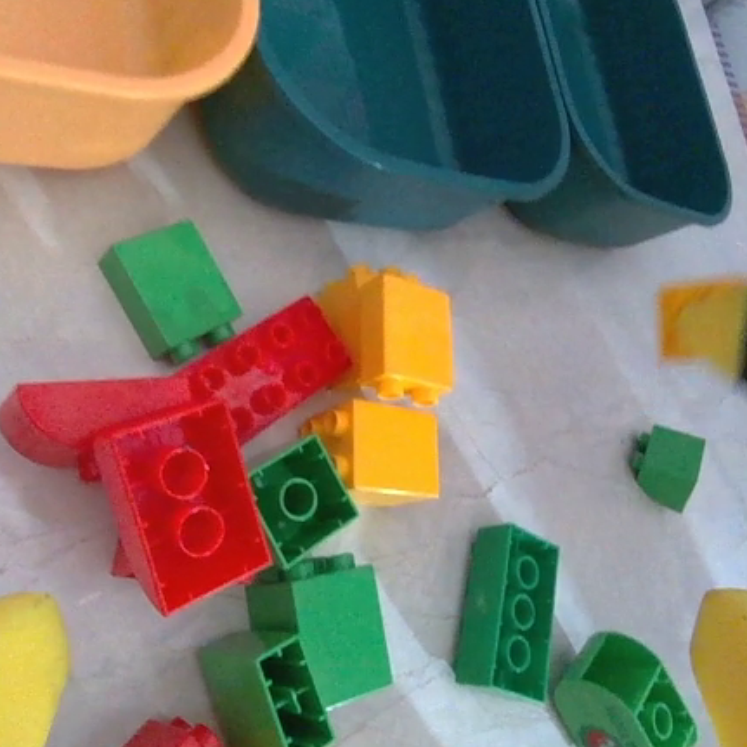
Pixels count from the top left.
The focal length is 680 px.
**To line the gripper up with the green brick @ x=165, y=278 along the image's horizontal axis, should it move left or right?**
left

**is the yellow brick @ x=380, y=446 down or up from the green brick @ x=165, y=278 in the photo? one word answer**
down

**Across the image, toward the green brick @ x=165, y=278, which way does the yellow brick @ x=380, y=446 need to go? Left or right?**
left

